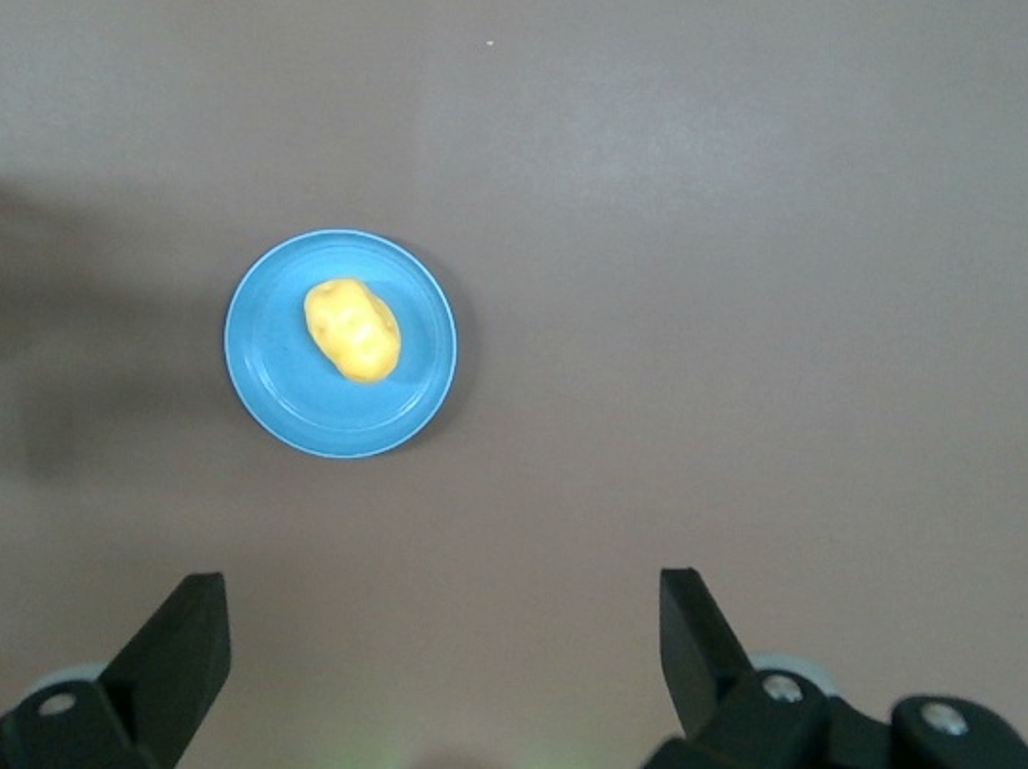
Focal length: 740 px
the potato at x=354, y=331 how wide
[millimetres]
62 millimetres.
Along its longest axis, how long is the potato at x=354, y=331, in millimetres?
95 millimetres.
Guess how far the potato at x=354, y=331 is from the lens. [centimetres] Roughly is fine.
59 centimetres.
